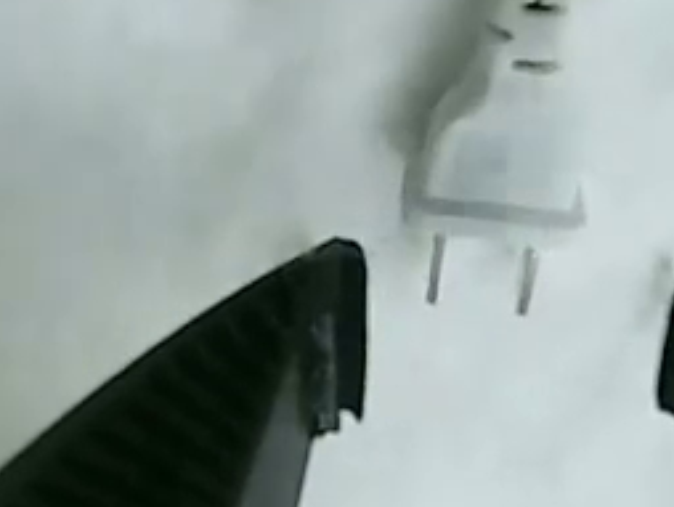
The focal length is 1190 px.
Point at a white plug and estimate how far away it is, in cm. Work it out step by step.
Position in the image: (494, 176)
Edges: (428, 135), (574, 124)
Size in pixels = sqrt((574 - 428)^2 + (135 - 124)^2) = 146 px
Actual size: about 1.9 cm
Depth = focal length * actual size / size in pixels = 1190 * 1.9 / 146 = 15.5 cm
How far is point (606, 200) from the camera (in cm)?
16.5
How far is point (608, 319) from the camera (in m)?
0.175
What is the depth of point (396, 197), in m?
0.167
